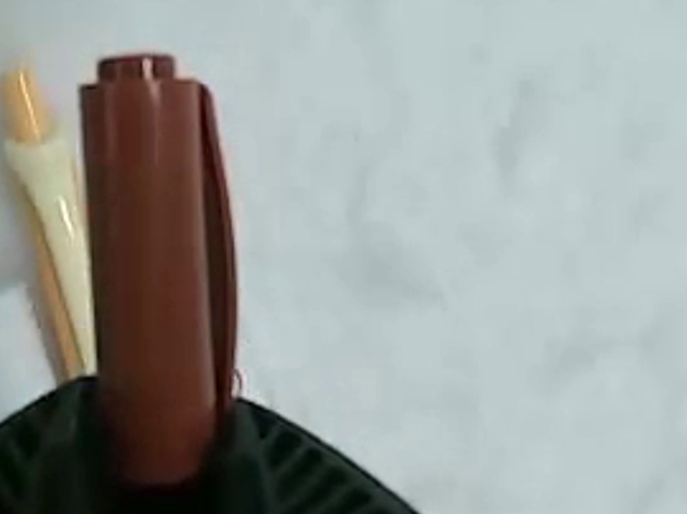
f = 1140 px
Q: What distance is point (x=255, y=156) from the camera at? A rough figure will do.
A: Approx. 19 cm.
Q: Tell me the distance from the viewpoint to the brown cap seen at (x=156, y=276). A rough figure will do.
A: Approx. 12 cm.
Q: Could you estimate how far point (x=446, y=449) is from the camera? A rough figure will do.
A: Approx. 21 cm.
Q: Can you tell how far point (x=209, y=461) is from the camera? A rough figure will do.
A: Approx. 13 cm.
